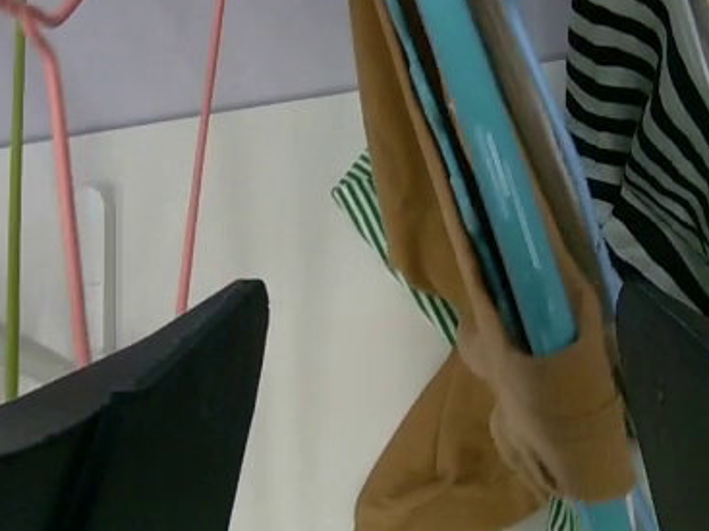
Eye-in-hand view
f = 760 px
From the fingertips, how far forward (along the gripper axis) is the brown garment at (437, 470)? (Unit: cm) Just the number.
12.4
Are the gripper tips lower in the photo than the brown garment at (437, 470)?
no
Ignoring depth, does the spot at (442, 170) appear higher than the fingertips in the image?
yes
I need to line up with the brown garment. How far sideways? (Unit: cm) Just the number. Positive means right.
-0.6
